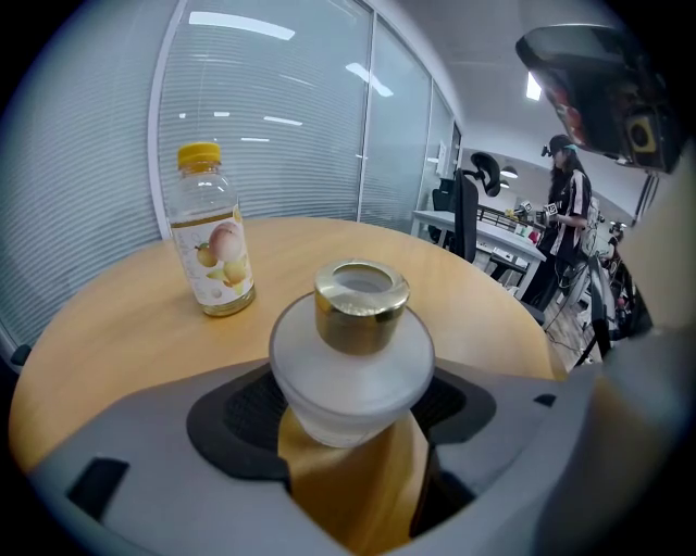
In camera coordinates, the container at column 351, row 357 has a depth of 5.0 centimeters.
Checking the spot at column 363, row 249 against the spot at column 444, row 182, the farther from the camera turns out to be the spot at column 444, row 182.
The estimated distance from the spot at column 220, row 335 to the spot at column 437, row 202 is 247.6 centimeters.
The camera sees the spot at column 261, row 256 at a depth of 29.0 centimeters.
